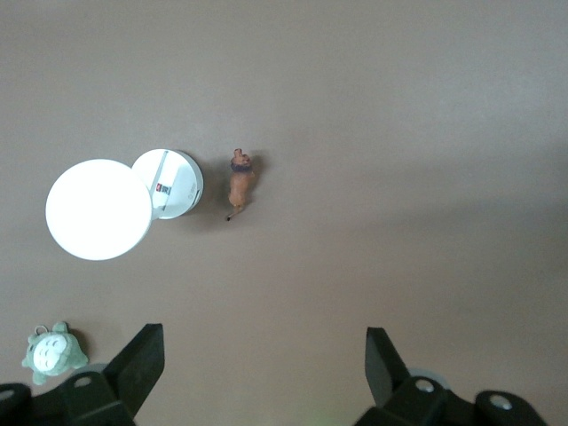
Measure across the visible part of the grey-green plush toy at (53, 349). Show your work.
Real span ≈ 10.6 cm
Opposite edges: (23, 365), (76, 338)
Span in the image = sqrt((76 - 23)^2 + (365 - 338)^2) = 59 px
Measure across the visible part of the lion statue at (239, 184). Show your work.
Real span ≈ 3.4 cm
Opposite edges: (229, 184), (250, 185)
Span in the image = sqrt((250 - 229)^2 + (185 - 184)^2) = 21 px
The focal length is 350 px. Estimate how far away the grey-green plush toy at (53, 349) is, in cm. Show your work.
Depth = focal length * real span / span in the image = 350 * 10.6 / 59 = 62.9 cm
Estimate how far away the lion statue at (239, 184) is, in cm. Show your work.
Depth = focal length * real span / span in the image = 350 * 3.4 / 21 = 56.7 cm
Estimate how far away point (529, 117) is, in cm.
56.1
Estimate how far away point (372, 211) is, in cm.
60.2
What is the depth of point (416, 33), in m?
0.548
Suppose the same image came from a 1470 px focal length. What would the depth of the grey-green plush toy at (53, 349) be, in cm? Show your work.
Depth = focal length * real span / span in the image = 1470 * 10.6 / 59 = 264.1 cm
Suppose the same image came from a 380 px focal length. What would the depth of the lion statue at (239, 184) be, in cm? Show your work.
Depth = focal length * real span / span in the image = 380 * 3.4 / 21 = 61.5 cm
